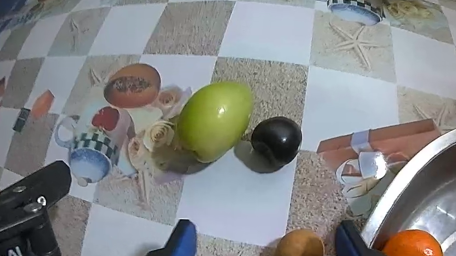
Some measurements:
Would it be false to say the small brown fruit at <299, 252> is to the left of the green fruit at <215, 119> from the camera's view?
yes
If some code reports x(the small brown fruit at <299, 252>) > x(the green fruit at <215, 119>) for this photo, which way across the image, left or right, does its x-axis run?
right
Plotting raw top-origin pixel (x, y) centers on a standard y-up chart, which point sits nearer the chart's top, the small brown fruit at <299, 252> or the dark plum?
the small brown fruit
